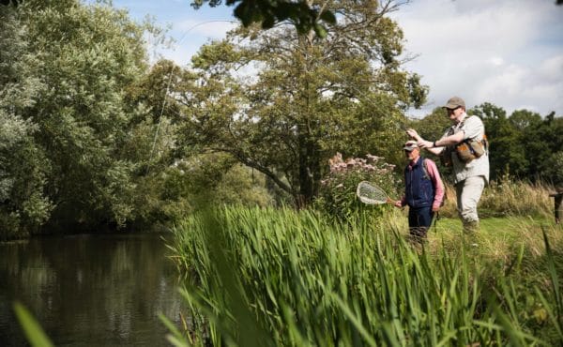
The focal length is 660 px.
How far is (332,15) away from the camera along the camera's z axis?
2.79 meters

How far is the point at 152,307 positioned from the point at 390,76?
1878 centimetres

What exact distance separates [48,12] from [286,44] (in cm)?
921

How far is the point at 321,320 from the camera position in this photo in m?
2.89

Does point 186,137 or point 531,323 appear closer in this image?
point 531,323

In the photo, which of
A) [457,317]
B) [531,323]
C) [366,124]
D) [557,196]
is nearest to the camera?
[457,317]

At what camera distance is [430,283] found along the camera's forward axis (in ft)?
10.1

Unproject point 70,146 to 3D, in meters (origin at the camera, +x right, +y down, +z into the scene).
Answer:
(-7.63, -0.97, 23.84)

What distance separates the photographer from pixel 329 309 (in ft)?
9.56

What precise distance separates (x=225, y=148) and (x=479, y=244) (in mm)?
20427

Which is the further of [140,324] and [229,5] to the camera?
[140,324]

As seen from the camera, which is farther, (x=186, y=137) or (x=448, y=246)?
(x=186, y=137)

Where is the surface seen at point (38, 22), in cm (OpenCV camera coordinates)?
(-872, -543, 2356)

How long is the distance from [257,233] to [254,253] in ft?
0.94

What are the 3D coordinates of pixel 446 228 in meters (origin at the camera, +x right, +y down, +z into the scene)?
(2.03, 0.68, 8.09)

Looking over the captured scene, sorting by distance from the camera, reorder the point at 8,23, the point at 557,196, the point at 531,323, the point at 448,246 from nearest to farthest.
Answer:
1. the point at 531,323
2. the point at 448,246
3. the point at 557,196
4. the point at 8,23

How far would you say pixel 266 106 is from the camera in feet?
79.8

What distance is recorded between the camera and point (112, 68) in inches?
992

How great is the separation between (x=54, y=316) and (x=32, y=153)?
1545 centimetres

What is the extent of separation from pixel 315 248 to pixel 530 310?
1.69m

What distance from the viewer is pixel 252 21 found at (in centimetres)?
285

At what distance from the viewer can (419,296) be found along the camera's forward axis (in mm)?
3055

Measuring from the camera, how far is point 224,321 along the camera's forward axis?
2795mm
